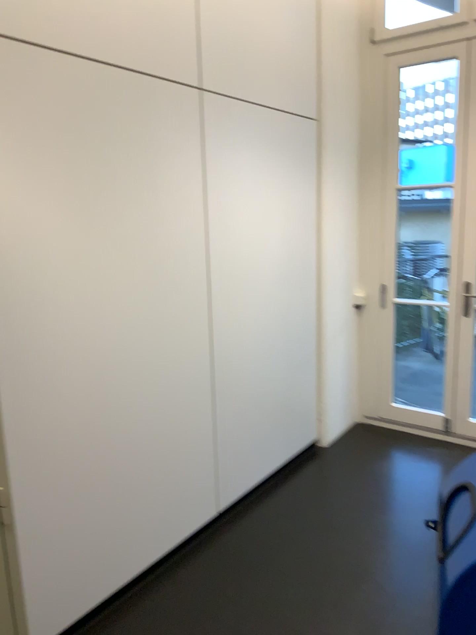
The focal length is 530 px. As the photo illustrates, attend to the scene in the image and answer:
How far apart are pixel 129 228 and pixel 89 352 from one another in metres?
0.52

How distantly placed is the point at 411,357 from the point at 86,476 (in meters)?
3.01

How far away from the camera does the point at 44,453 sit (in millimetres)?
1846

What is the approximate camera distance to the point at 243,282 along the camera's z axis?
9.16ft

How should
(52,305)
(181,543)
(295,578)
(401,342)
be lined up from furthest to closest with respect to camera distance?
(401,342)
(181,543)
(295,578)
(52,305)

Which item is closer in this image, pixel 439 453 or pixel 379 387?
pixel 439 453

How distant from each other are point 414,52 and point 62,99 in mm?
2503

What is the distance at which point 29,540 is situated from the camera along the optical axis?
5.98 feet

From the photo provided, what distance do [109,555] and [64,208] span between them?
141 cm

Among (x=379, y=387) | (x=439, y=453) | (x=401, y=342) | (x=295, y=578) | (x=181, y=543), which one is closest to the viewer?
(x=295, y=578)

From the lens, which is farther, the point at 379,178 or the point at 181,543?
the point at 379,178

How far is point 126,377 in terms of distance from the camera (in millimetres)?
2170

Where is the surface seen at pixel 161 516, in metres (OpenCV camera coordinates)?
(-0.35, 0.95, 2.45)

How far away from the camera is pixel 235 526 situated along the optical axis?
107 inches

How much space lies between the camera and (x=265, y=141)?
286 centimetres

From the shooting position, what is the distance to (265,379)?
3.02m

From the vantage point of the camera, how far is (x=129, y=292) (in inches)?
84.1

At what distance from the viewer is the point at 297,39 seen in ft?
9.96

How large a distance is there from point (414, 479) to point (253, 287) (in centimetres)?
149

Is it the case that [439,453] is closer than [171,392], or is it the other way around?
[171,392]

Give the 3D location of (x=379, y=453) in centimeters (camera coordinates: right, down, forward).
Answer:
(94, 95, 347)

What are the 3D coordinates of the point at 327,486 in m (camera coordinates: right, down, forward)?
(0.53, 1.02, 3.07)

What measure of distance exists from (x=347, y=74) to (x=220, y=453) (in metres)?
2.59
